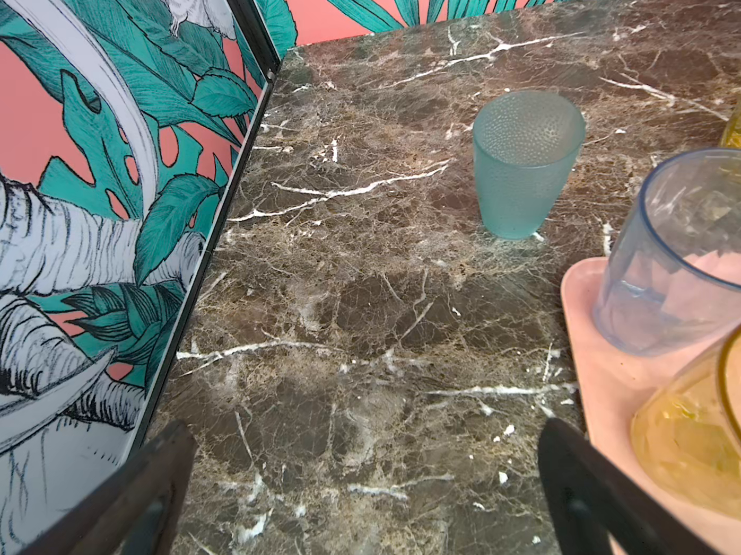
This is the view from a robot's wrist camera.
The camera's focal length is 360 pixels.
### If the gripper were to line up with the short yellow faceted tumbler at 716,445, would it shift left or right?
right

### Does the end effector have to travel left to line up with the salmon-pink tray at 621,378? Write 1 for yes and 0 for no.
0

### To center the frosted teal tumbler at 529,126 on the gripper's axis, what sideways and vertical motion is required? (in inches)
right 5.3 inches; up 1.3 inches

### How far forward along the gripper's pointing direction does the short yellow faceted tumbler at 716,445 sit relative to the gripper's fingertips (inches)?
about 1.4 inches

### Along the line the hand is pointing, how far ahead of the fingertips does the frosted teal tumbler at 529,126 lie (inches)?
about 8.6 inches

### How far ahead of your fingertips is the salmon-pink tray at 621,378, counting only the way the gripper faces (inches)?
about 5.3 inches

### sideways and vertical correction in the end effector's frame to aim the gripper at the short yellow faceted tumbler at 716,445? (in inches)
right 6.0 inches; down 2.2 inches

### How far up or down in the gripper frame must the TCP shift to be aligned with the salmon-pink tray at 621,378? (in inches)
down 5.0 inches

